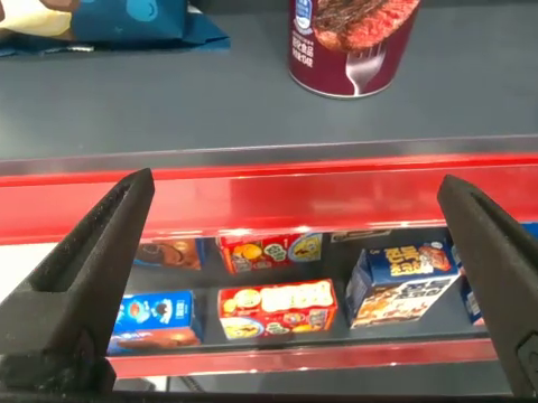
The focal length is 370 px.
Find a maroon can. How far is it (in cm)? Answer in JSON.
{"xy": [348, 33], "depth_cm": 18.1}
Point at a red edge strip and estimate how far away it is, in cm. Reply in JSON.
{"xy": [472, 350], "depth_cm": 50.5}
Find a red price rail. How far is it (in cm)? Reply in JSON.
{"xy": [368, 194], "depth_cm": 19.8}
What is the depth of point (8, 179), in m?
0.19
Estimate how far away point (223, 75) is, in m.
0.23
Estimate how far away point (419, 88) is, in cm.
21.6
